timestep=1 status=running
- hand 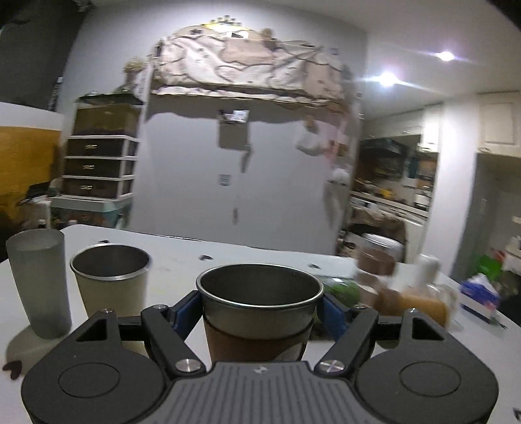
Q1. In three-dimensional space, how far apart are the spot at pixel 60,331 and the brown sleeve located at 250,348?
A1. ~24 cm

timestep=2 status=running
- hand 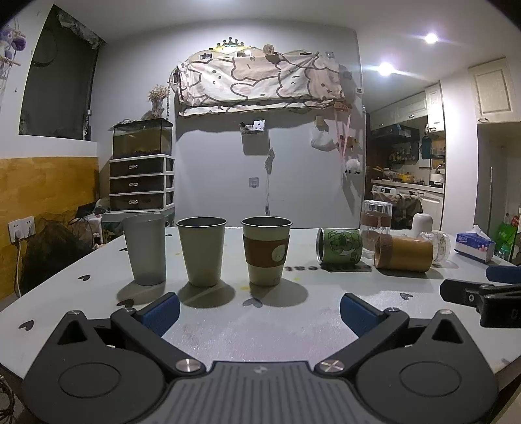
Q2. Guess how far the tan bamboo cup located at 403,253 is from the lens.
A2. It's 41 cm away.

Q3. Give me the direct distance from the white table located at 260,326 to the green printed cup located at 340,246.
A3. Roughly 24 cm.

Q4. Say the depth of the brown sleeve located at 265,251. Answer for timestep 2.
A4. Estimated at 36 cm.

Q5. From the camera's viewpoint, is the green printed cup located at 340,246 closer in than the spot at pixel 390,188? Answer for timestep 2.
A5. Yes

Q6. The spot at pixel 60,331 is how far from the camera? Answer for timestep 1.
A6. The camera is 19 cm from the spot at pixel 60,331.

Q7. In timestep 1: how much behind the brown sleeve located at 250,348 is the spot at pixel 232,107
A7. Roughly 91 cm farther from the camera.

